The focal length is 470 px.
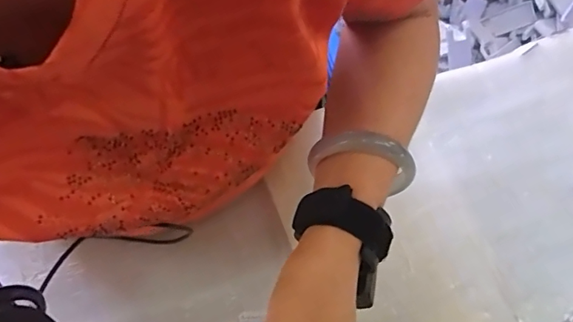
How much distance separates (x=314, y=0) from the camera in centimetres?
22.2

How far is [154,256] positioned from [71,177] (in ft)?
0.694

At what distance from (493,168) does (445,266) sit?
4.62 inches

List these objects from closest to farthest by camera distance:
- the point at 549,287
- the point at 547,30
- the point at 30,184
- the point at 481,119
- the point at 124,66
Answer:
the point at 124,66
the point at 30,184
the point at 549,287
the point at 481,119
the point at 547,30

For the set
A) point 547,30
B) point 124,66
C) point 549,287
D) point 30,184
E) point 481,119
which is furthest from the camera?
point 547,30

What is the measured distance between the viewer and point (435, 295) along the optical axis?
1.318 feet

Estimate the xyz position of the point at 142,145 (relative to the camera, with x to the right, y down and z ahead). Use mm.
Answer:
(-77, -7, 274)

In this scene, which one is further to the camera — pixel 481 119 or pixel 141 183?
pixel 481 119

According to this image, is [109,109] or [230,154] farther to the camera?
[230,154]

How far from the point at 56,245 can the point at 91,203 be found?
0.791ft

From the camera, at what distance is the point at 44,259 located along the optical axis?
47.9cm

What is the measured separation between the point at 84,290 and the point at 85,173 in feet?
0.716

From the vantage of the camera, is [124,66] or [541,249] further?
[541,249]

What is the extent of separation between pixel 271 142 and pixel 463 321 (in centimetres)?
24.1

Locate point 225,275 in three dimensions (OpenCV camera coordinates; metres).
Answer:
(-0.055, 0.108, 0.445)

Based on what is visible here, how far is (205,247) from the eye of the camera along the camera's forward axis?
0.467 meters

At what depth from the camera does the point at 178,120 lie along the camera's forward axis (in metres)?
0.266

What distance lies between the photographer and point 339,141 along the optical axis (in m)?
0.318

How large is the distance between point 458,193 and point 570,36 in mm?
249

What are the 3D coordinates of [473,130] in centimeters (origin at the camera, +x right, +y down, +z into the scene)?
(19.7, -3.2, 48.2)

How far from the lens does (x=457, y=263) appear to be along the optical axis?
0.412 m

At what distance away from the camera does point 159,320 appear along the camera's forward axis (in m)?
0.432

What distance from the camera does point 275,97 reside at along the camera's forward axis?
0.267 m
